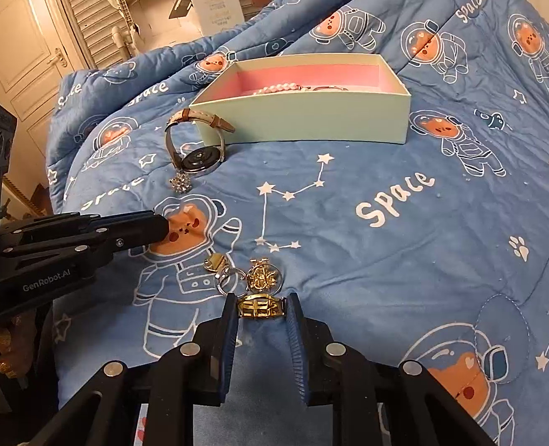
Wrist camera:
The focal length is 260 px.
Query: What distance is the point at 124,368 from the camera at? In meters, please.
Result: 0.061 m.
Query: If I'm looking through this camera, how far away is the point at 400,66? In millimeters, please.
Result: 286 mm.
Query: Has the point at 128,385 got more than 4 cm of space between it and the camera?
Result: Yes.
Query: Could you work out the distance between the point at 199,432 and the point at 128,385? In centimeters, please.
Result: 5.4 cm.
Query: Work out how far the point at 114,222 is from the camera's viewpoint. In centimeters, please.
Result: 13.7 cm.
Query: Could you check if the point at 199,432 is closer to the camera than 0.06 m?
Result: No.
